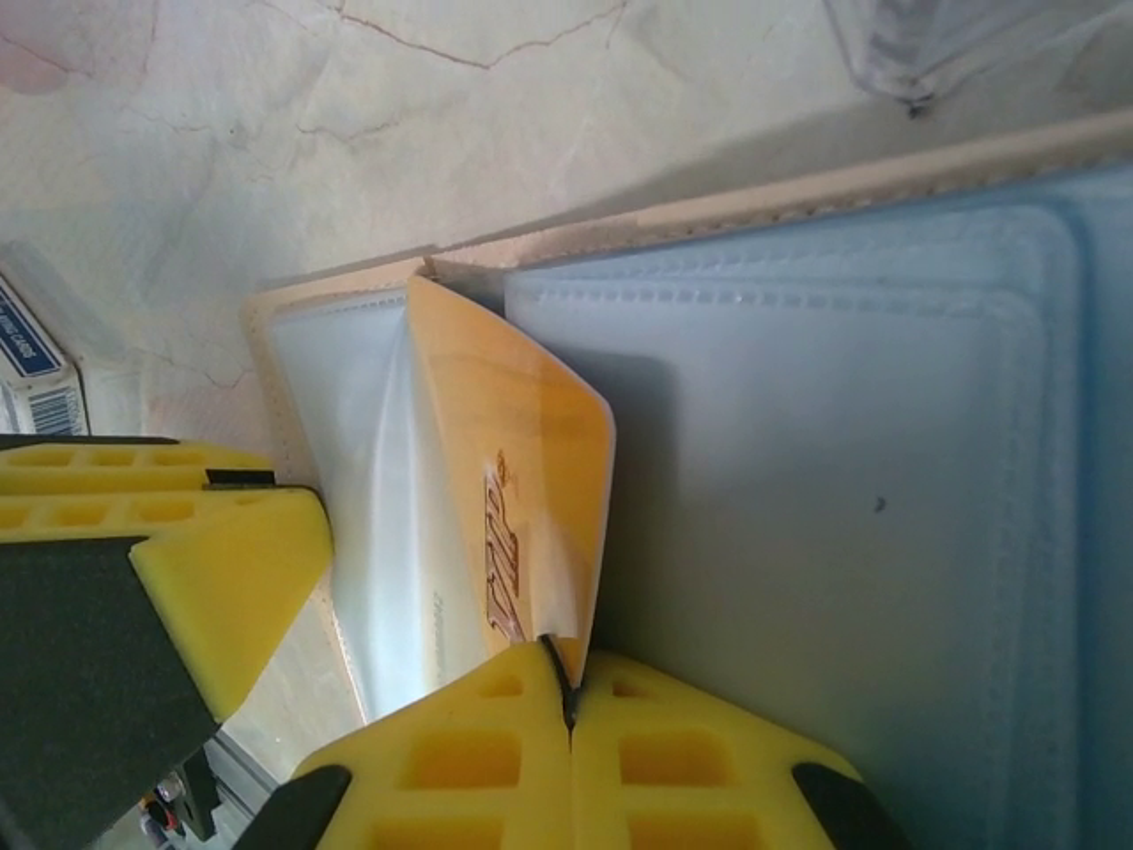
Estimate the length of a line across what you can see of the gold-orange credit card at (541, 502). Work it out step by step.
Real size ≈ 4.5 cm
Edge pixels: (494, 314), (583, 666)
Apparent size = √((583 - 494)² + (666 - 314)²) = 363 px
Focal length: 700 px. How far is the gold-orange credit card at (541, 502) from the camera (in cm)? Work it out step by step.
Distance = focal length × real size / apparent size = 700 × 4.5 / 363 = 8.7 cm
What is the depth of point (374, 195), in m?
0.11
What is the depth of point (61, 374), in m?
0.23
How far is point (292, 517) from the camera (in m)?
0.13
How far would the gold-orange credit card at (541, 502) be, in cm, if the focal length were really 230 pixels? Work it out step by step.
Distance = focal length × real size / apparent size = 230 × 4.5 / 363 = 2.9 cm
